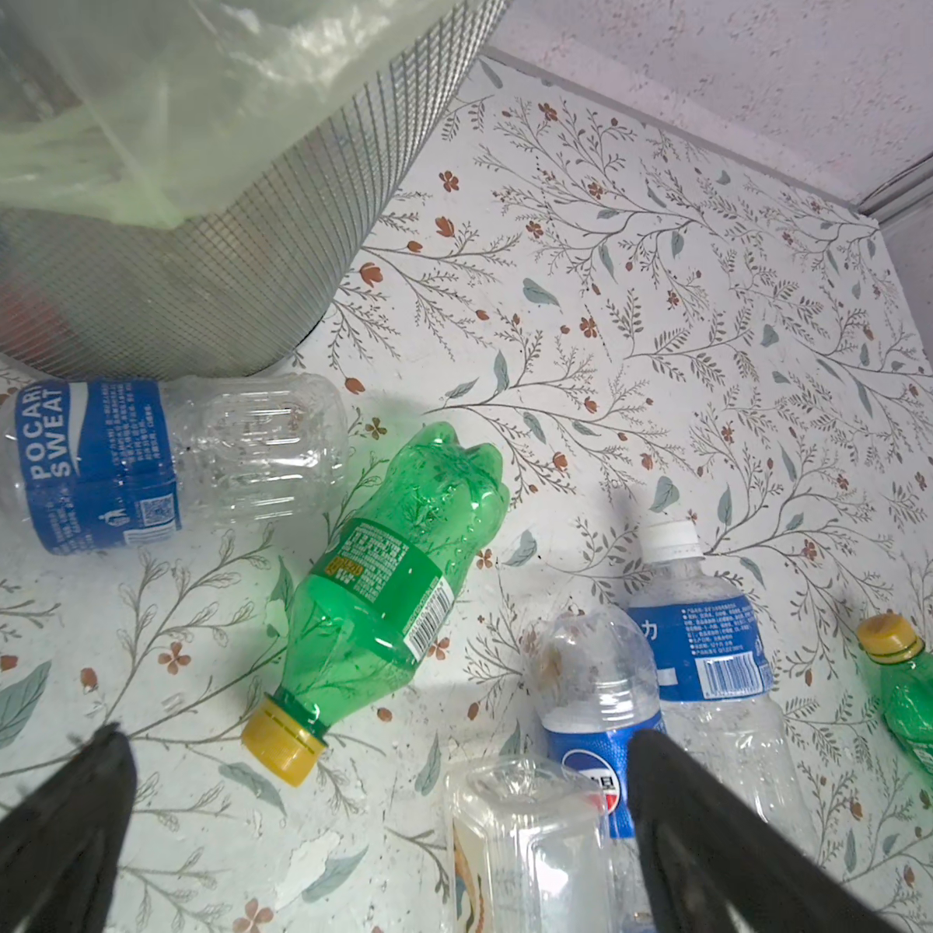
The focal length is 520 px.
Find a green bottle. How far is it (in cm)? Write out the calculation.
Location: (371, 604)
Edges: (265, 764), (482, 444)
Size in the image = √((482 − 265)² + (764 − 444)²) = 387 px
Actual size ≈ 15.2 cm
Depth = focal length × actual size / size in the image = 520 × 15.2 / 387 = 20.4 cm
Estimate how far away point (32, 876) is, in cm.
6.6
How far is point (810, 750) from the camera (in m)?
0.34
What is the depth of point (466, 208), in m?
0.36
